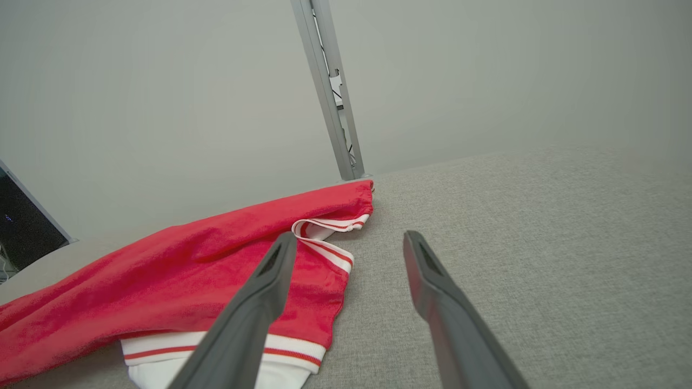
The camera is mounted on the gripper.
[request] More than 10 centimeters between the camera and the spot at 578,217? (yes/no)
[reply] yes
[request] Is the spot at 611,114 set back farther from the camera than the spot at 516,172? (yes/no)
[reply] yes
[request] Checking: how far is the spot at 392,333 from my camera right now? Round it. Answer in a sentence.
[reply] That's 17 centimeters.
